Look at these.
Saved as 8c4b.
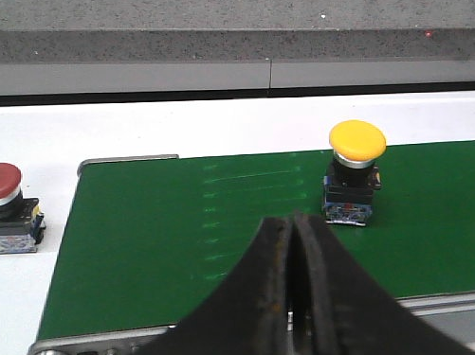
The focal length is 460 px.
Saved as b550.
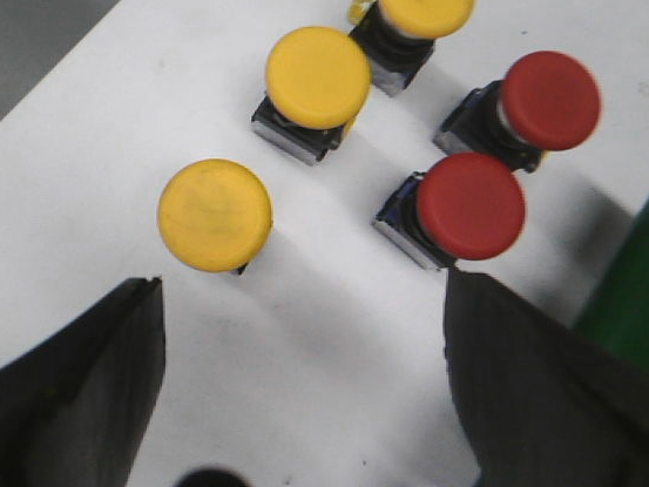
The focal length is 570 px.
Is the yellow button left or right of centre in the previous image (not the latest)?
right
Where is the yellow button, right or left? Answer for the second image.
left
